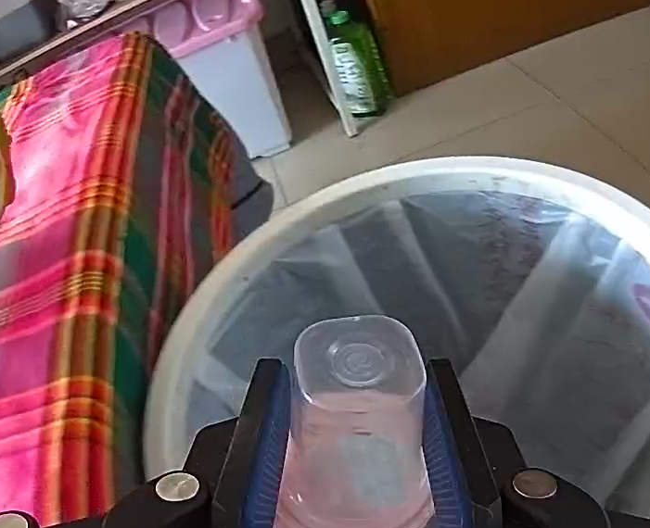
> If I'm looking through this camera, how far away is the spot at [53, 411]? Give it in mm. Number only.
192
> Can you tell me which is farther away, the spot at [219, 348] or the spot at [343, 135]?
spot at [343, 135]
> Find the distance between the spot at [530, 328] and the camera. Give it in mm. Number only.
306
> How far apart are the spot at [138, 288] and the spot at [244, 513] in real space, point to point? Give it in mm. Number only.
213
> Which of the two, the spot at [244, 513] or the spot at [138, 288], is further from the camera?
spot at [138, 288]
